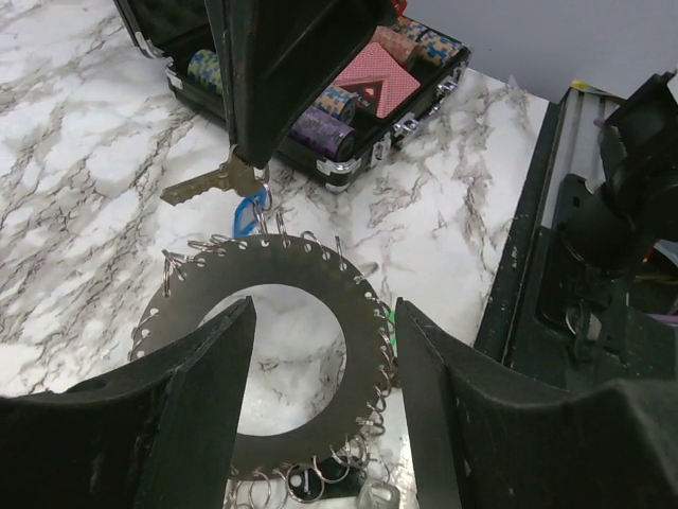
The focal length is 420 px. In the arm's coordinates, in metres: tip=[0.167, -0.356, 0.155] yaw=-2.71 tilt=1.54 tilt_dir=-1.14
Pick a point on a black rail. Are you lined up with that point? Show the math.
Black rail: pixel (518, 255)
Where the gripper would land if it went straight down: (297, 424)
Offset right in the image ≈ 0.189 m
Offset up in the image ≈ 0.157 m
Image right, in the arm's axes = (cos(yaw), sin(yaw)) = (cos(-2.71), sin(-2.71)) = (-0.908, -0.418)
Image up, in the arm's axes = (-sin(yaw), cos(yaw)) = (0.418, -0.908)
Move = offset right · image right + offset up · image up = 0.189 · (-0.908, -0.418) + 0.157 · (0.418, -0.908) = (-0.106, -0.222) m
Target = tip + move = (0.167, -0.356) + (-0.106, -0.222) = (0.061, -0.578) m
Length of the move = √((-0.106)² + (-0.222)²) = 0.246 m
Lined up (within 0.02 m)? 0.246 ≥ 0.02, so no
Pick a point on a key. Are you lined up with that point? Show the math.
Key: pixel (196, 190)
Where the gripper would land if it went straight down: (297, 424)
Offset right in the image ≈ -0.054 m
Offset up in the image ≈ 0.048 m
Image right, in the arm's axes = (cos(yaw), sin(yaw)) = (cos(-2.71), sin(-2.71)) = (-0.908, -0.418)
Image up, in the arm's axes = (-sin(yaw), cos(yaw)) = (0.418, -0.908)
Move = offset right · image right + offset up · image up = -0.054 · (-0.908, -0.418) + 0.048 · (0.418, -0.908) = (0.069, -0.021) m
Target = tip + move = (0.167, -0.356) + (0.069, -0.021) = (0.236, -0.377) m
Length of the move = √(0.069² + (-0.021)²) = 0.072 m
Lined up (within 0.02 m)? 0.072 ≥ 0.02, so no
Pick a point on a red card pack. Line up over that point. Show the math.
Red card pack: pixel (380, 80)
Where the gripper would land if it went straight down: (297, 424)
Offset right in the image ≈ 0.063 m
Offset up in the image ≈ 0.349 m
Image right, in the arm's axes = (cos(yaw), sin(yaw)) = (cos(-2.71), sin(-2.71)) = (-0.908, -0.418)
Image up, in the arm's axes = (-sin(yaw), cos(yaw)) = (0.418, -0.908)
Move = offset right · image right + offset up · image up = 0.063 · (-0.908, -0.418) + 0.349 · (0.418, -0.908) = (0.089, -0.343) m
Target = tip + move = (0.167, -0.356) + (0.089, -0.343) = (0.256, -0.699) m
Length of the move = √(0.089² + (-0.343)²) = 0.354 m
Lined up to begin with (within 0.02 m)? 0.354 ≥ 0.02, so no
